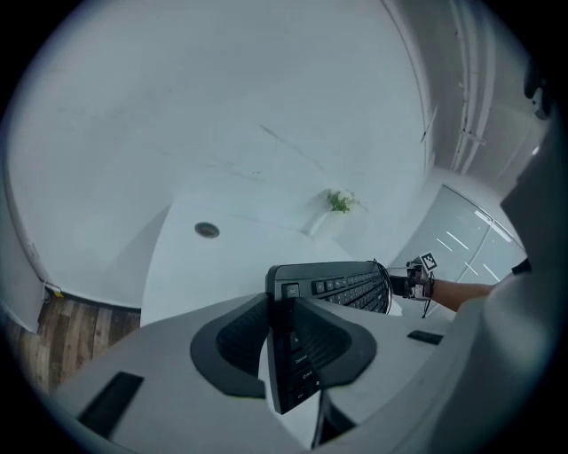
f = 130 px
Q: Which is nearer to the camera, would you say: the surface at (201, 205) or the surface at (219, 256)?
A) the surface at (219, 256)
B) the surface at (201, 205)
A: A)
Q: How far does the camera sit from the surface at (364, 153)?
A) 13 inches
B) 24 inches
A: B)
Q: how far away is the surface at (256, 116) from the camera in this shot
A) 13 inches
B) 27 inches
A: A)
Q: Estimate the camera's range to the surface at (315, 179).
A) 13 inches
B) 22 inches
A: B)
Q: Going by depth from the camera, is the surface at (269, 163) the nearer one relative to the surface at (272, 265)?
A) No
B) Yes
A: A)
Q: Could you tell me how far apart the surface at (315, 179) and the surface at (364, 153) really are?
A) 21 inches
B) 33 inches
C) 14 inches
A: C)
